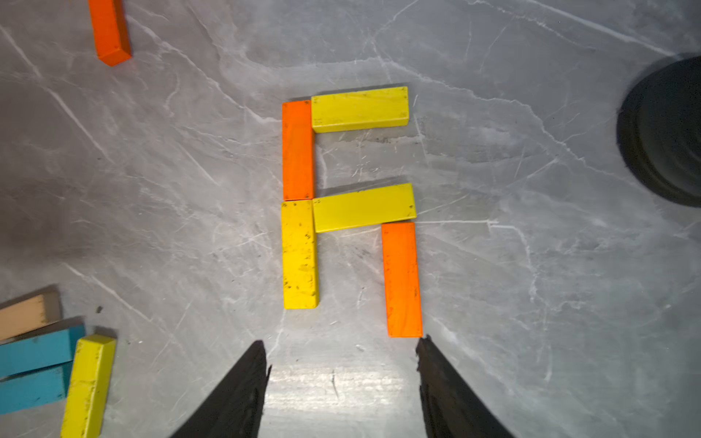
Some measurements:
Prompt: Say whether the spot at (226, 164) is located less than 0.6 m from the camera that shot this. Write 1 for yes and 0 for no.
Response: 1

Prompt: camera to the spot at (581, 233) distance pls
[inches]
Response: Somewhere near 8.2 in.

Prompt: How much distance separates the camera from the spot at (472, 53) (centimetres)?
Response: The spot at (472, 53) sits about 23.4 cm away.

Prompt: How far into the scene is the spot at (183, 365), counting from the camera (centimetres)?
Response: It's 24.2 cm away.

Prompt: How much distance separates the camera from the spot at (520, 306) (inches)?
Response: 8.3 in, roughly.

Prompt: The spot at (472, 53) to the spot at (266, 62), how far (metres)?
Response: About 0.206 m.

